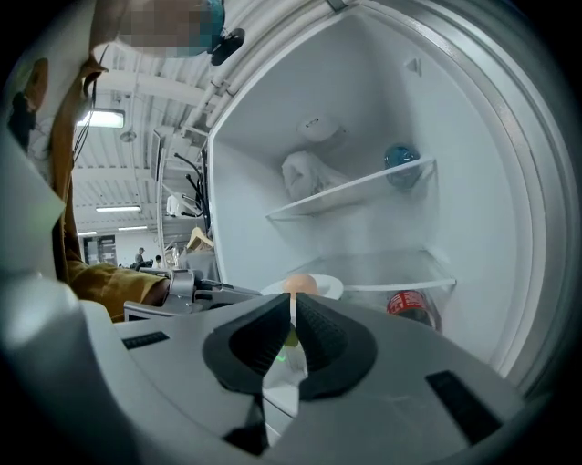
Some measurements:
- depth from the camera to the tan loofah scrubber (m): no tan loofah scrubber visible
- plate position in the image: (325, 289)
